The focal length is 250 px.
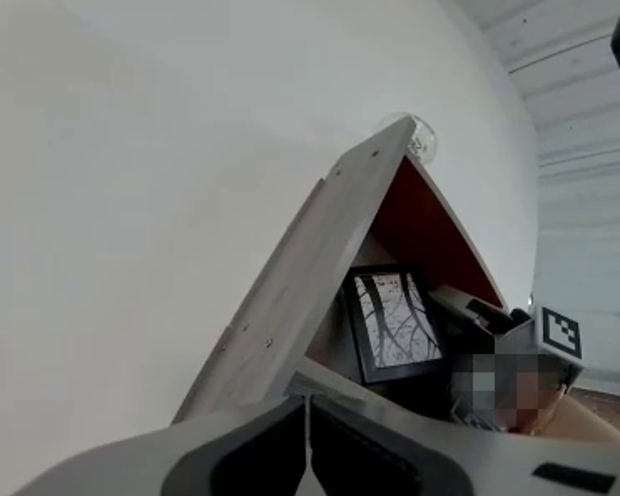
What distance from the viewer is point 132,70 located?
23.3 cm

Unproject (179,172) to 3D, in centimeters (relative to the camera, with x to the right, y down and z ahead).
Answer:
(-14.0, -8.4, 25.4)

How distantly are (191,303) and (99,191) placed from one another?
15.1cm

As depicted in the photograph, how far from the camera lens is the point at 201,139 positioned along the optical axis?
269 millimetres

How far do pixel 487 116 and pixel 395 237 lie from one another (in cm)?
77.5

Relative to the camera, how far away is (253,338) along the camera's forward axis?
0.676 feet

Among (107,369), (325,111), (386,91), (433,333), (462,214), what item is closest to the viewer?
(107,369)

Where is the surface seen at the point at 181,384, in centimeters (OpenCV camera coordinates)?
(-13.7, 14.2, 22.5)

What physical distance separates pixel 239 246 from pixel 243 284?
0.143ft

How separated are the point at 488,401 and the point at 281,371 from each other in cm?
20.3

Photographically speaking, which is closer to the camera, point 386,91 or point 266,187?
point 266,187

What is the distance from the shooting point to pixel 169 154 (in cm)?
25.0

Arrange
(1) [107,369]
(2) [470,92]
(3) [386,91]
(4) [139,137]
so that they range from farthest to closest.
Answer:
(2) [470,92] → (3) [386,91] → (4) [139,137] → (1) [107,369]

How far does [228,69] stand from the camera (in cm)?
29.4

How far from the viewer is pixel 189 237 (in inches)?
9.93

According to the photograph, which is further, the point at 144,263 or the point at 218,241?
the point at 218,241

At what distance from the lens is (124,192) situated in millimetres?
224

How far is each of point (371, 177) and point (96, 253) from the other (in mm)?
272

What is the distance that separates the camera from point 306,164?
1.100 ft

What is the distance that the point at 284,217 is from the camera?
1.017ft

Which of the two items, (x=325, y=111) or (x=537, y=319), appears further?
(x=325, y=111)

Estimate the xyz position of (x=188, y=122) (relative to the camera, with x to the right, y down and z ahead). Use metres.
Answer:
(-0.138, -0.147, 0.263)

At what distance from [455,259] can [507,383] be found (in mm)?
175
